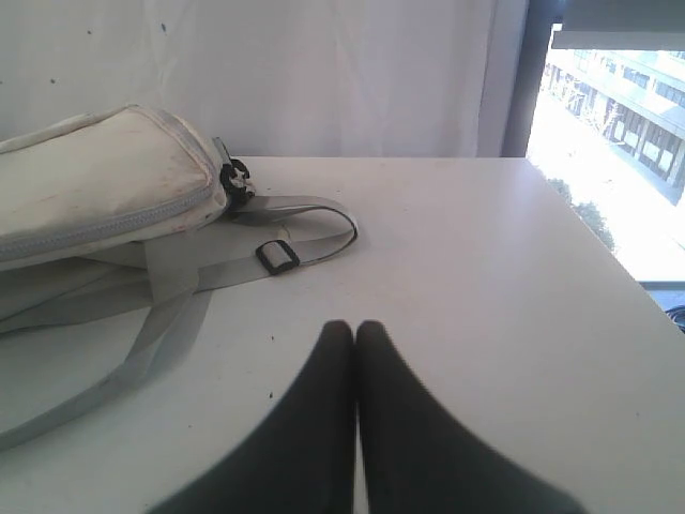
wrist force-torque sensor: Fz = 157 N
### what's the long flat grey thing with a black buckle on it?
It's a grey webbing strap.

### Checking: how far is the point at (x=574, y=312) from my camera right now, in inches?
~17.7 inches

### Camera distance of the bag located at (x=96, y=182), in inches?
~17.4 inches

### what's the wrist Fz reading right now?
Wrist Fz is 157 N.

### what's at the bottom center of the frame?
Those are the gripper's two dark, pointed fingers.

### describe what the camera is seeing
A cream zippered bag with grey straps lies on a white table in front of a pale panel, with a bright view of a building at the upper right and the dark gripper fingers at the bottom.

